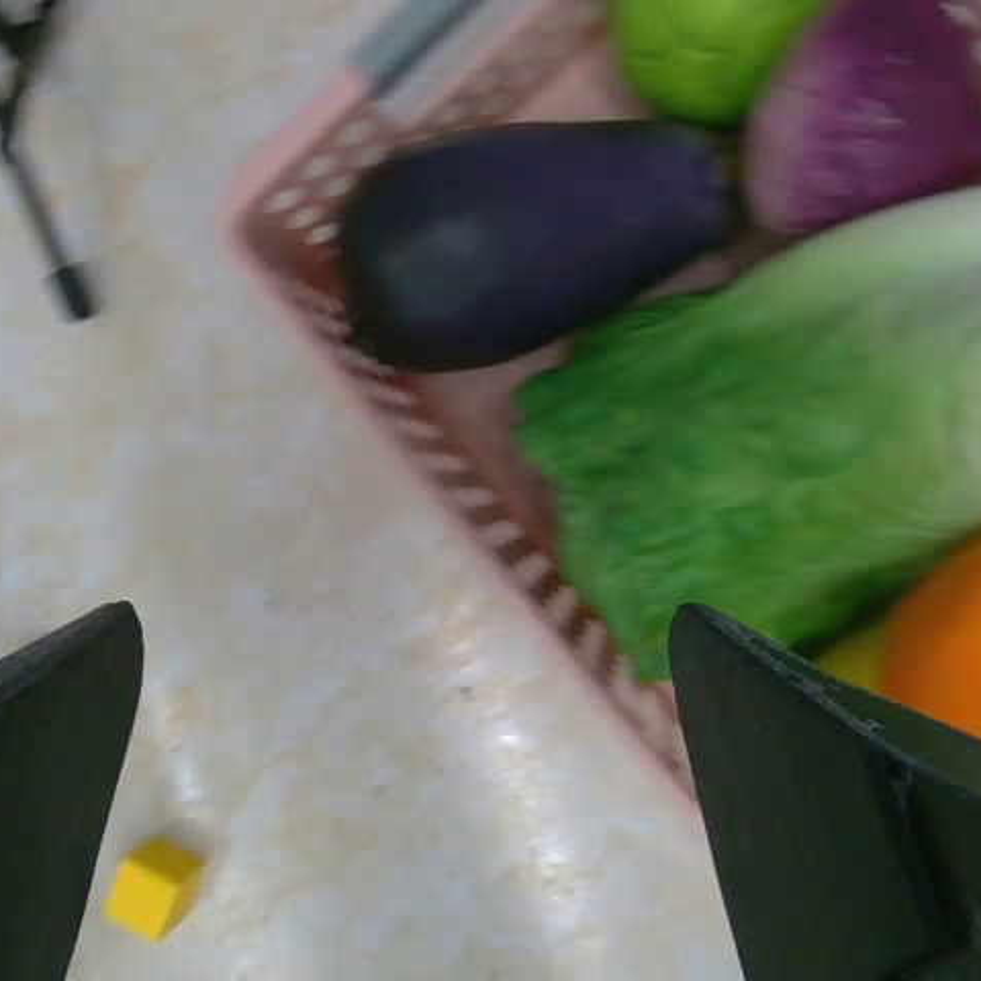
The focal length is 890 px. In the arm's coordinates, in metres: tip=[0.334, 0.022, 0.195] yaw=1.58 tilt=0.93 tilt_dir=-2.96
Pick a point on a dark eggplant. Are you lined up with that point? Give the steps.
Dark eggplant: pixel (520, 223)
Where the gripper would land if lowered straight down: (488, 585)
Error right in the picture ≈ 0.008 m
Error up in the picture ≈ 0.106 m
Picture right, in the arm's axes = (cos(yaw), sin(yaw)) = (cos(1.58), sin(1.58)) = (-0.009, 1.000)
Picture up, in the arm's axes = (-sin(yaw), cos(yaw)) = (-1.000, -0.009)
Move = error right × picture right + error up × picture up = 0.008 × (-0.009, 1.000) + 0.106 × (-1.000, -0.009) = (-0.106, 0.007) m
New position = tip + move = (0.334, 0.022) + (-0.106, 0.007) = (0.228, 0.029) m
Length of the move = √((-0.106)² + 0.007²) = 0.106 m
Lined up (within 0.02 m)? 0.106 ≥ 0.02, so no
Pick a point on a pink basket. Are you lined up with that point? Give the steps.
Pink basket: pixel (473, 62)
Where the gripper would land if lowered straight down: (488, 585)
Error right in the picture ≈ -0.008 m
Error up in the picture ≈ 0.160 m
Picture right, in the arm's axes = (cos(yaw), sin(yaw)) = (cos(1.58), sin(1.58)) = (-0.009, 1.000)
Picture up, in the arm's axes = (-sin(yaw), cos(yaw)) = (-1.000, -0.009)
Move = error right × picture right + error up × picture up = -0.008 × (-0.009, 1.000) + 0.160 × (-1.000, -0.009) = (-0.160, -0.009) m
New position = tip + move = (0.334, 0.022) + (-0.160, -0.009) = (0.174, 0.013) m
Length of the move = √((-0.160)² + (-0.009)²) = 0.160 m
Lined up (within 0.02 m)? 0.160 ≥ 0.02, so no
